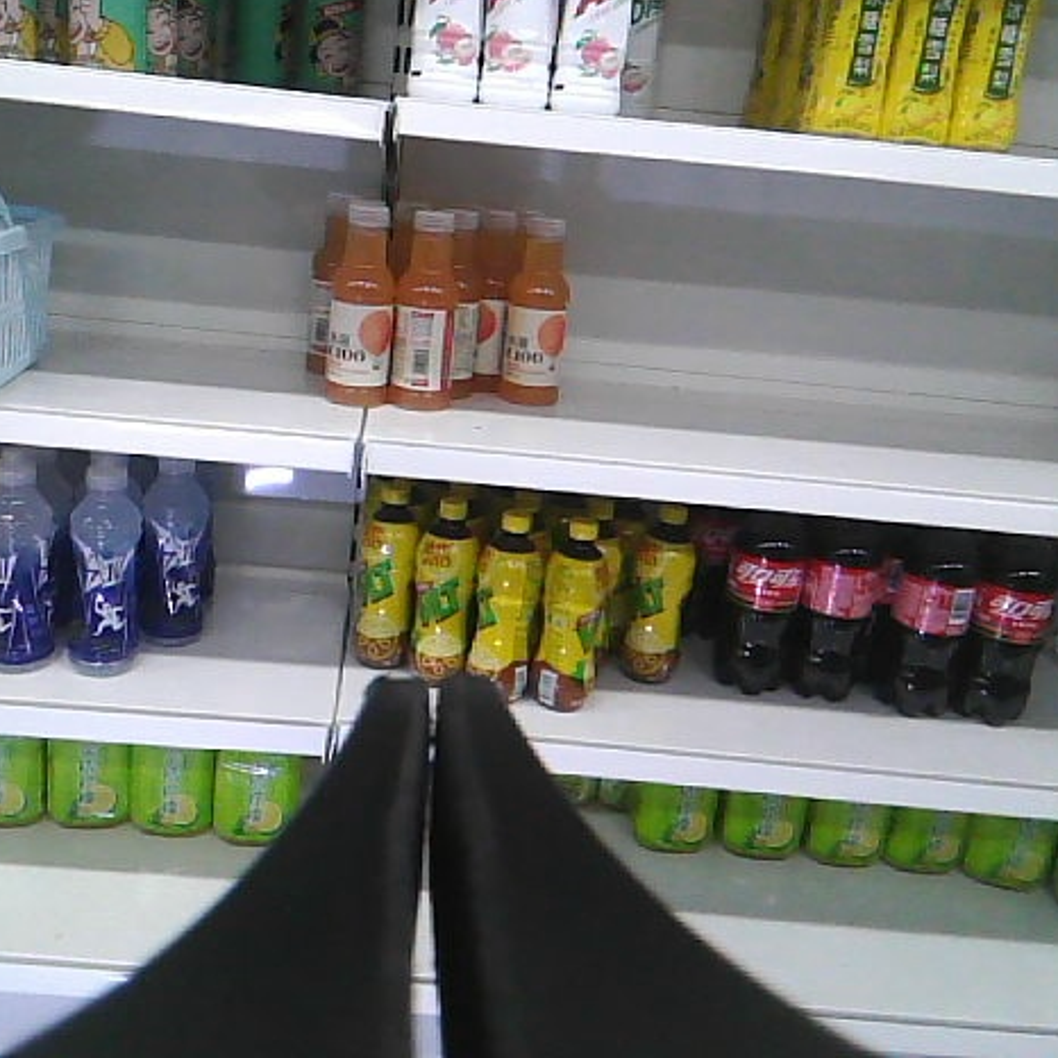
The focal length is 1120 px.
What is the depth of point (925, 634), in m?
1.208
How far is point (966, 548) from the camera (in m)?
1.210
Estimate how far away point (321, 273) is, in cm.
121.6
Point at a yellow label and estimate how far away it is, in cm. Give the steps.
Location: (922, 37)
Opposite edges: (896, 46), (958, 58)
Span in the image = sqrt((958 - 896)^2 + (58 - 46)^2) = 63 px
Real span ≈ 5.6 cm
Depth = focal length * real span / span in the image = 1120 * 5.6 / 63 = 99.6 cm
